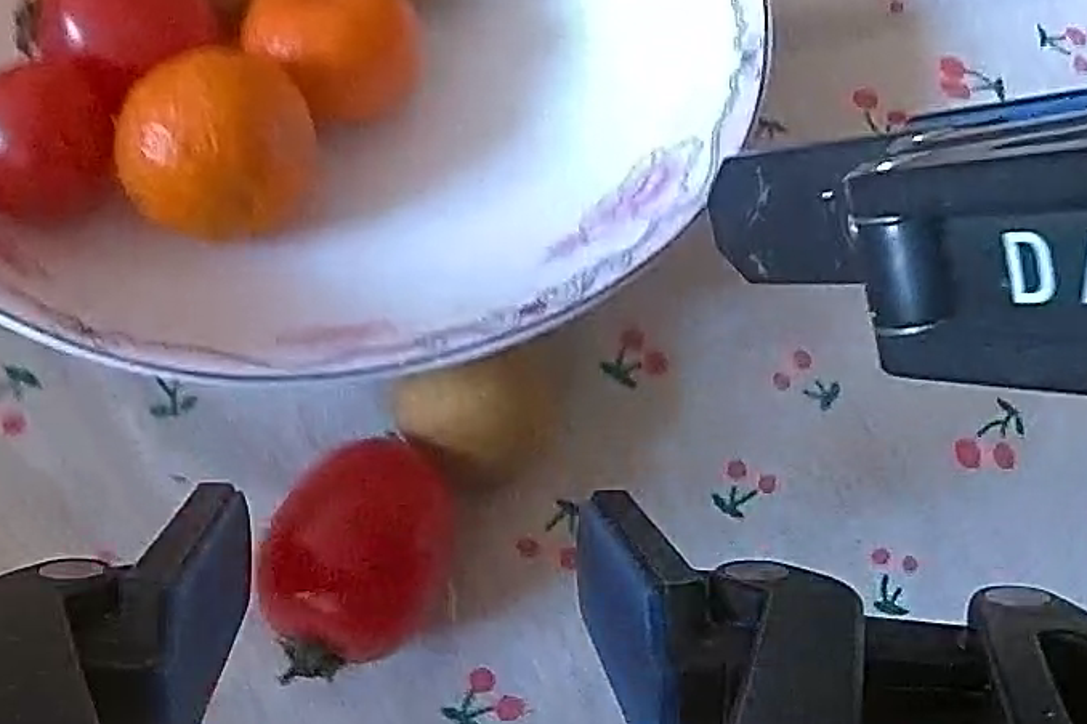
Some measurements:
<question>Would nudging the camera leftward bring the loose tomato seen at 355,553 closer to the middle of the view?</question>
<answer>yes</answer>
<question>From the point of view of a person staring straight into this camera, is the loose tomato seen at 355,553 toward their left or right?</question>
<answer>right</answer>
<question>Would a line sliding down from the top of the photo reach the loose tomato seen at 355,553 before the loose longan?</question>
<answer>no</answer>
